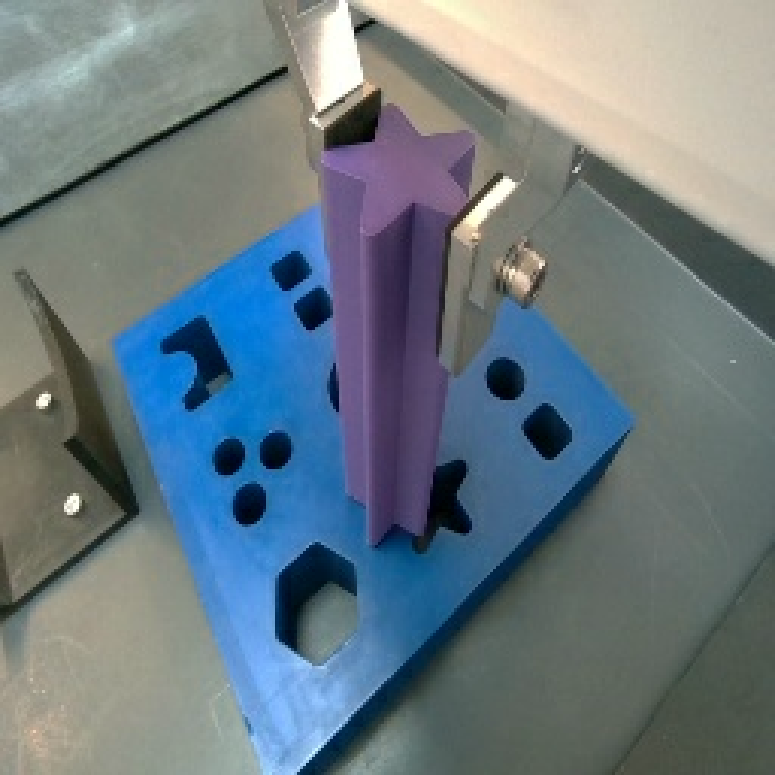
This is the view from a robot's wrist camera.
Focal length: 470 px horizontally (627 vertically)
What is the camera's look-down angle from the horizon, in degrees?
56°
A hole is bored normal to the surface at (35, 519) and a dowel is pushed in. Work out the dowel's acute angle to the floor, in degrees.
89°
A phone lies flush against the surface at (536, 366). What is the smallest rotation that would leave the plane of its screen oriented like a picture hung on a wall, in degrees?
90°
